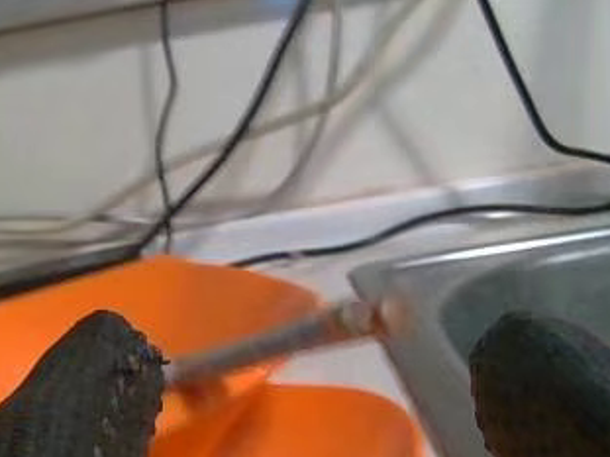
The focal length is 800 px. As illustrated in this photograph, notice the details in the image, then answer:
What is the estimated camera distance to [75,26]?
576mm

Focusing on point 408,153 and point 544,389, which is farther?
point 408,153

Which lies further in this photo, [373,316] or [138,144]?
[138,144]

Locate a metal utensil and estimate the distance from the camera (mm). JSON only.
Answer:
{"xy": [261, 346], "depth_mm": 175}

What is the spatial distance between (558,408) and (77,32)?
1.819 ft

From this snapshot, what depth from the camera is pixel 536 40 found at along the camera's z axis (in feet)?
2.005

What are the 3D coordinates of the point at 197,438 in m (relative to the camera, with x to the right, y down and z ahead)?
(-0.032, 0.063, 0.229)

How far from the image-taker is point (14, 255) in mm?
597

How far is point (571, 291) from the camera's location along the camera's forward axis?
0.532m

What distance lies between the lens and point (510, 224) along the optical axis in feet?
2.006

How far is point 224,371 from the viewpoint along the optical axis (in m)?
0.191

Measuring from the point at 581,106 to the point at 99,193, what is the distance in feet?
1.224

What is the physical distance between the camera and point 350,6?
589mm

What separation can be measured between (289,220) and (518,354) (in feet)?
1.721

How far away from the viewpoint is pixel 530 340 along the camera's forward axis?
9.3 cm

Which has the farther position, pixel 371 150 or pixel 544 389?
pixel 371 150

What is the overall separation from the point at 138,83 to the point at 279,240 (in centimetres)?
15.7

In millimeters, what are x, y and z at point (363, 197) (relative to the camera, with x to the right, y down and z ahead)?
(45, -23, 630)
